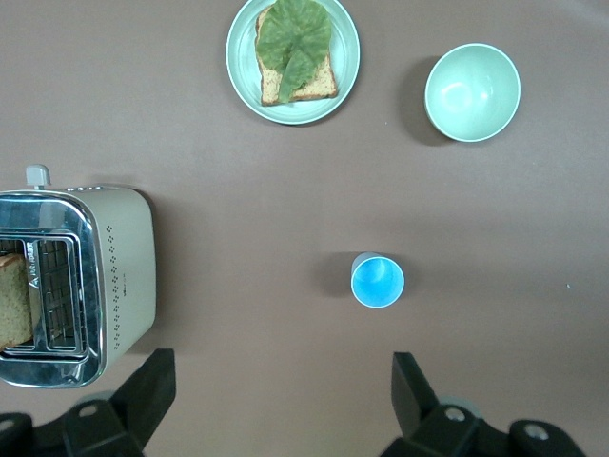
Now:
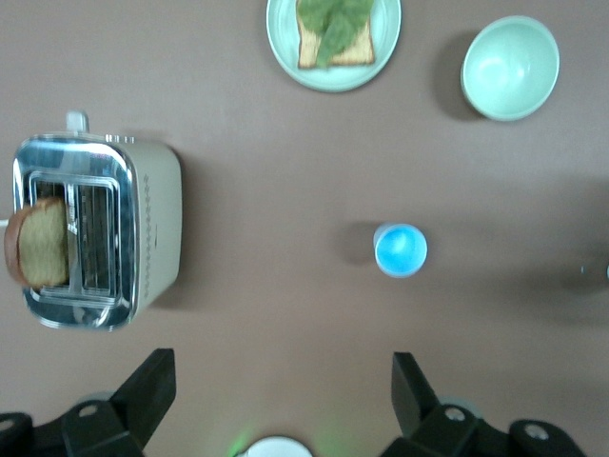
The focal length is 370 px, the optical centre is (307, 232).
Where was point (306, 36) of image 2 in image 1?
[267, 74]
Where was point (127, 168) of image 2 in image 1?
[86, 221]
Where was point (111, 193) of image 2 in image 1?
[72, 247]
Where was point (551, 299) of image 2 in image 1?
[539, 318]
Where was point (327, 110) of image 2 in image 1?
[295, 144]
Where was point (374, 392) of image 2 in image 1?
[366, 427]
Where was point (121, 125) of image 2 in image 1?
[89, 172]
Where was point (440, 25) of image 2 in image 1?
[400, 53]
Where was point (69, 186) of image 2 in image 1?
[28, 242]
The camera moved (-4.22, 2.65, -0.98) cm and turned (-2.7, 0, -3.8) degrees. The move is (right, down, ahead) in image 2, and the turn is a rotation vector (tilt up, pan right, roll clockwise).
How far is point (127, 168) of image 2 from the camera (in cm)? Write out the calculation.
In image 1: (86, 221)
Lens distortion: small
Without the rotation = (86, 221) rotated by (2.7, 0, 3.8) degrees = (87, 189)
Parallax in x = 87 - 127 = -40 px
Pixels from centre = 87 - 307 = -220 px
Depth = (focal length * move right - pixels from centre * move ahead) / parallax = (370 * (-4.22) - (-220) * (-0.98)) / (-40) = (-1561.4 - 215.6) / (-40) = -1777 / (-40) = 44.4 cm
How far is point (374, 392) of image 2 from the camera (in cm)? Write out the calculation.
In image 1: (366, 427)
Lens distortion: small
Without the rotation = (366, 427) rotated by (2.7, 0, 3.8) degrees = (352, 409)
Parallax in x = 352 - 374 = -22 px
Pixels from centre = 352 - 307 = 45 px
Depth = (focal length * move right - pixels from centre * move ahead) / parallax = (370 * (-4.22) - 45 * (-0.98)) / (-22) = (-1561.4 - (-44.1)) / (-22) = -1517.3 / (-22) = 69.0 cm
